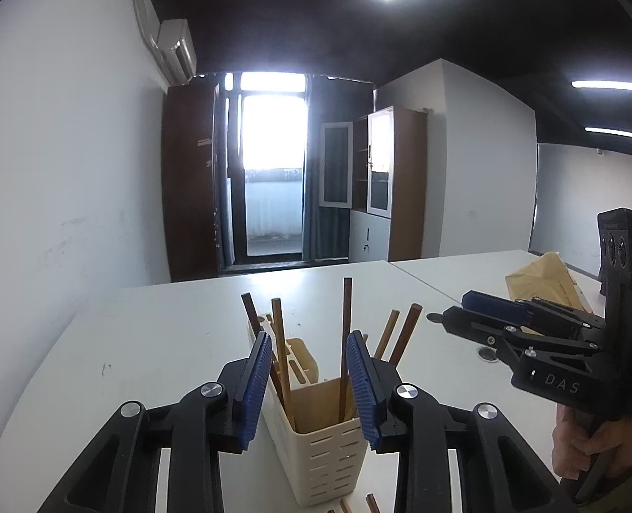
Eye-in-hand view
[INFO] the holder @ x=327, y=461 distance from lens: 0.190 metres
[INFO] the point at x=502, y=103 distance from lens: 1.997 metres
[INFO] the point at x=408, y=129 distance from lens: 2.149 metres
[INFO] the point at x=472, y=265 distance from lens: 1.072 metres
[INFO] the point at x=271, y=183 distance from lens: 3.162 metres
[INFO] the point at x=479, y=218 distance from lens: 2.261 metres
